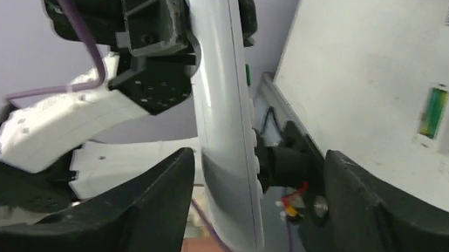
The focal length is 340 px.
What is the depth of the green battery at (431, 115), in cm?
31.3
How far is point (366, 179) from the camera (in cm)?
10.6
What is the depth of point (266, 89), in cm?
75.9
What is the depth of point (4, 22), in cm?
59.5
